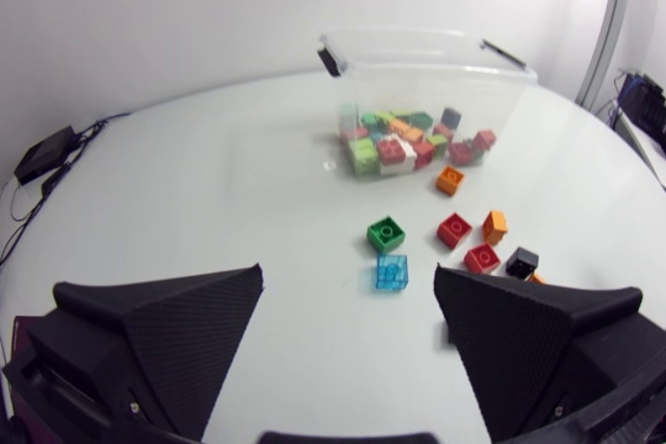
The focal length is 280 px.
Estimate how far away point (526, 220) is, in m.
0.354
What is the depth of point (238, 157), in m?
0.429
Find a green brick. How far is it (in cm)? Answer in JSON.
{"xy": [385, 233], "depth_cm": 32.1}
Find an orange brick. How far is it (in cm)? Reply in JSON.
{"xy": [448, 183], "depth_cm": 37.2}
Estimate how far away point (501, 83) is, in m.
0.297
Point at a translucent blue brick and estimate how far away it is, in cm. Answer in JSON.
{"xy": [392, 263], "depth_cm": 28.6}
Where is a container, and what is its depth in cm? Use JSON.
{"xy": [431, 84], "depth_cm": 28.4}
